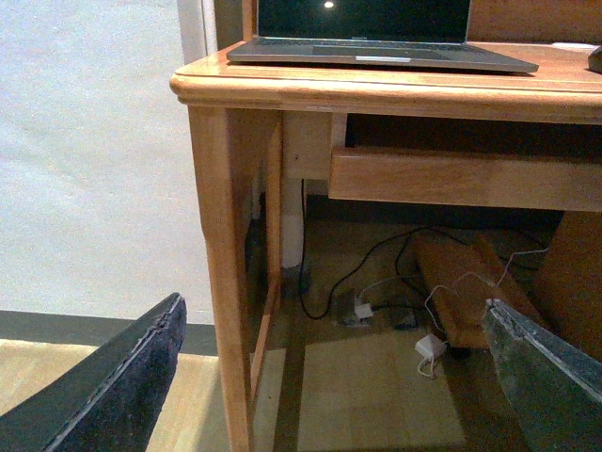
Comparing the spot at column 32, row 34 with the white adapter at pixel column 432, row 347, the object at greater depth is the white adapter at pixel column 432, row 347.
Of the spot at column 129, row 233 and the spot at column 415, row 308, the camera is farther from the spot at column 415, row 308.
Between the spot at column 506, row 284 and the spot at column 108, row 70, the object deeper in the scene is the spot at column 506, row 284.
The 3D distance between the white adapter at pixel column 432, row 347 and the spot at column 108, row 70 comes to nine hundred twenty-one millimetres.
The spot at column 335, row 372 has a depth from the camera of nine hundred ten millimetres.
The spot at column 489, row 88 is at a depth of three hundred five millimetres.
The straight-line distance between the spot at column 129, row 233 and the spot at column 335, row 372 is five hundred sixty-nine millimetres.
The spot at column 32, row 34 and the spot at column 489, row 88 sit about six hundred fifty-three millimetres from each other.
